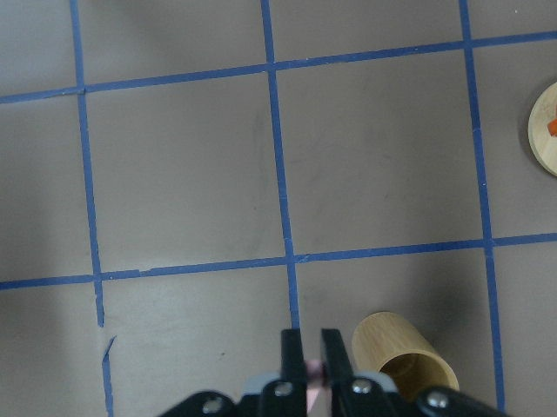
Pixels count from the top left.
Q: Roughly how far is point (181,70) from point (27,280) in the actual scene?
1: 0.548 m
2: 1.486 m
3: 0.333 m
4: 0.902 m
A: 3
Q: How far from the camera would you say point (365,36) is?
1: 0.759 m
2: 0.487 m
3: 0.313 m
A: 2
Q: If you measured straight from point (82,81) to point (194,278) with a ruler, what would you get?
1: 0.287 m
2: 0.103 m
3: 0.172 m
4: 0.062 m
A: 1
Q: Now find how far point (419,77) is from point (365,36).
1: 0.047 m
2: 0.082 m
3: 0.027 m
A: 2
Q: From where this photo was taken, how far away is point (82,81)?
1: 3.084 m
2: 1.693 m
3: 0.510 m
4: 0.930 m
A: 3
Q: What depth does the camera see point (150,249) at?
1: 2.041 m
2: 0.507 m
3: 1.017 m
4: 0.253 m
A: 2
Q: From the camera, how far is point (27,280)?
1: 0.065 m
2: 0.130 m
3: 0.518 m
4: 0.259 m
A: 3
